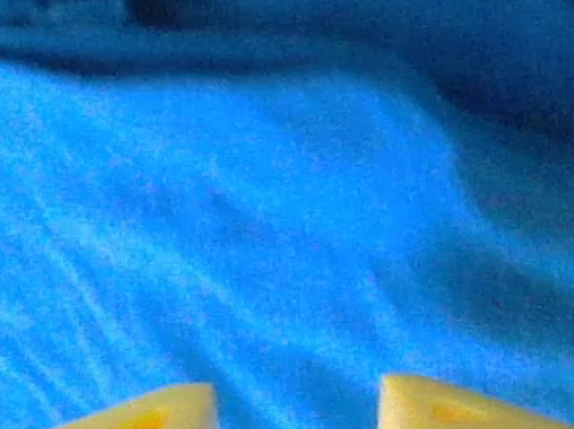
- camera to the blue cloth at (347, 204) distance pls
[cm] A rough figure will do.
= 11
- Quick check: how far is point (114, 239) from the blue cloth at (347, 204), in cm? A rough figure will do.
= 7
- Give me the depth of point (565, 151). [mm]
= 94
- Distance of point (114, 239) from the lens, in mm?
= 160
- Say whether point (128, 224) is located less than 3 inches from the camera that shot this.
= No
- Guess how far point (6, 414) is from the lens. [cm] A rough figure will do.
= 25
